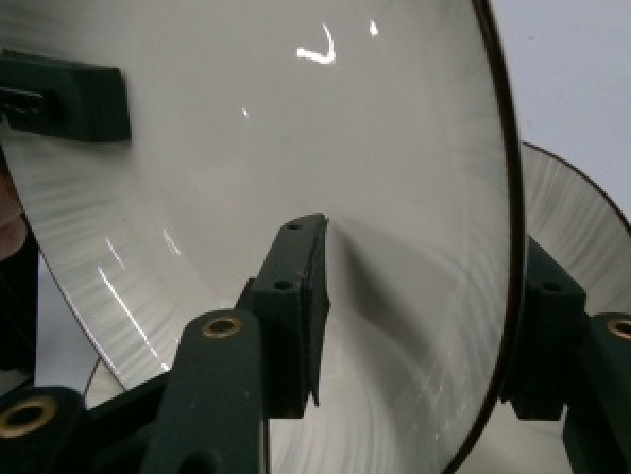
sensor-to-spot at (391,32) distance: 3.6 inches
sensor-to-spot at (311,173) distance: 4.8 inches
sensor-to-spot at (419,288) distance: 4.1 inches
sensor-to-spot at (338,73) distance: 4.2 inches
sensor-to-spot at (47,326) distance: 11.2 inches
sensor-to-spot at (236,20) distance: 4.8 inches
